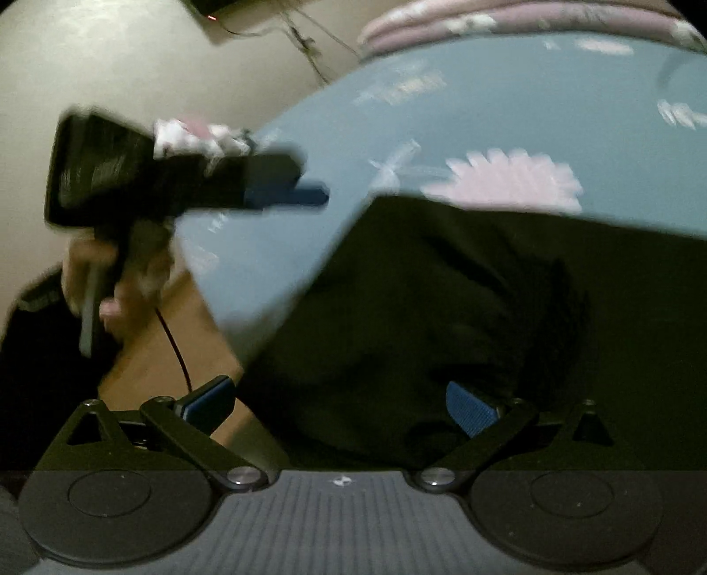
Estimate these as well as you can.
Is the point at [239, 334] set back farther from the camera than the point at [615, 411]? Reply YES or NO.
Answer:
YES.
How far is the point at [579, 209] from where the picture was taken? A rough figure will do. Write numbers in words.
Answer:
Eight inches.
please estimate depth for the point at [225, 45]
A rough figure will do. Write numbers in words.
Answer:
Fifty inches.
